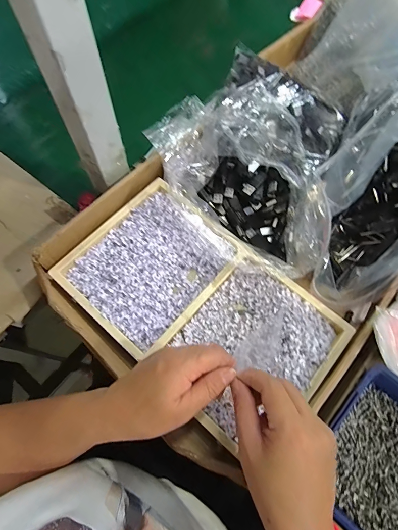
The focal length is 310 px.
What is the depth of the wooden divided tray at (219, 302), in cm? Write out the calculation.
Edge pixels: (96, 228), (314, 394)
Physical span ≈ 33.2 cm
Span in pixels = √((314 - 96)² + (394 - 228)²) = 274 px
Distance from the camera = focal length · physical span / span in pixels = 310 · 33.2 / 274 = 37.6 cm
